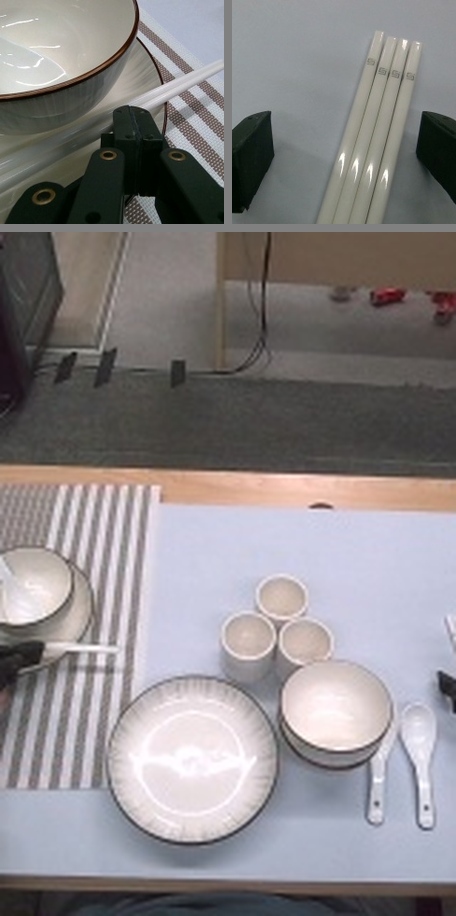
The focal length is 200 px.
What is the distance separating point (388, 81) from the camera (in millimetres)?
119

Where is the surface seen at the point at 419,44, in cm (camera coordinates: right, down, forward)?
(4.9, -4.4, 13.5)

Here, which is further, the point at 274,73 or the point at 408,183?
the point at 274,73

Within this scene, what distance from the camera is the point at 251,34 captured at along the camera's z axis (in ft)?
0.457

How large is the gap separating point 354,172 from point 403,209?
0.027 metres

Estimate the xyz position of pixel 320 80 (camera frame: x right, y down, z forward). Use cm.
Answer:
(-1.5, -1.9, 12.4)

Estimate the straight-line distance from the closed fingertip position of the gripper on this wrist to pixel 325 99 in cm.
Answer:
1.8

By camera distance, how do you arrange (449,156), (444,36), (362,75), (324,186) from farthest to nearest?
1. (444,36)
2. (362,75)
3. (324,186)
4. (449,156)

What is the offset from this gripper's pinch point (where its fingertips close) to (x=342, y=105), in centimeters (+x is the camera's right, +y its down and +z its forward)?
(-0.1, -1.1, 0.4)

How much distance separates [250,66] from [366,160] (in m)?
0.092

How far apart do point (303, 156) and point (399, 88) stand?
2.60 inches

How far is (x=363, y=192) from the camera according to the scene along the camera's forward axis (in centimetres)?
9.2

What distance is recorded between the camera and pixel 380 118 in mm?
108

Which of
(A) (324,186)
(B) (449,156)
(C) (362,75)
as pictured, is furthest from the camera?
(C) (362,75)

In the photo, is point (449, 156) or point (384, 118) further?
point (384, 118)

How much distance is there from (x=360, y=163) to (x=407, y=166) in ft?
0.079

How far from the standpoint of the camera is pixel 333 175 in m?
0.095

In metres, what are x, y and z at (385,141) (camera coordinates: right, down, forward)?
(0.021, 0.015, 0.104)

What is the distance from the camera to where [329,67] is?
5.08 inches

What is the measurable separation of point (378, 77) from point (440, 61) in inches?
1.91

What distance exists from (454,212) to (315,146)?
7.1cm

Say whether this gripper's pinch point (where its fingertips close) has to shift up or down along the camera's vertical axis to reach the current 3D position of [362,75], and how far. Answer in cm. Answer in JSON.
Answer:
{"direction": "up", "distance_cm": 2.8}

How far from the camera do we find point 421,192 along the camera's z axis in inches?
3.85

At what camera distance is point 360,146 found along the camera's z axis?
0.333 ft

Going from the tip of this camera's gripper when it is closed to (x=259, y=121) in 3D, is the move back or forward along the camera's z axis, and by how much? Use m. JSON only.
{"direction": "back", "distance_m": 0.037}

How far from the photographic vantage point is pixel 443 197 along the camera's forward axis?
9.8cm

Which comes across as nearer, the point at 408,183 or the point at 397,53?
the point at 408,183
